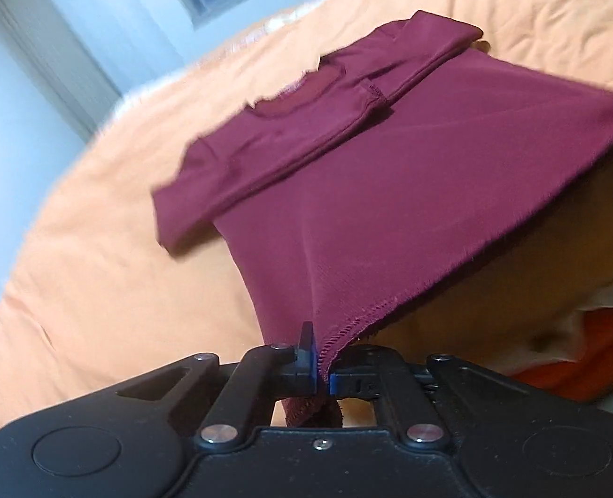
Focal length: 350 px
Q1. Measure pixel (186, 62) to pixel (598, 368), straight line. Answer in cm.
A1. 299.0 centimetres

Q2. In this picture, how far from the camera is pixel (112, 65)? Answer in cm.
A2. Roughly 222.5 centimetres from the viewpoint.

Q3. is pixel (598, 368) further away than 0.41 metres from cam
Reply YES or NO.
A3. NO

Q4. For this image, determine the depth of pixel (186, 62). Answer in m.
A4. Pixel (186, 62) sits about 2.426 metres away.

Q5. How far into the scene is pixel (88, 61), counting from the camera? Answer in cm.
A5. The camera is 209.2 centimetres from pixel (88, 61).

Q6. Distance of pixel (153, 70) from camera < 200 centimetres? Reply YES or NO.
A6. NO

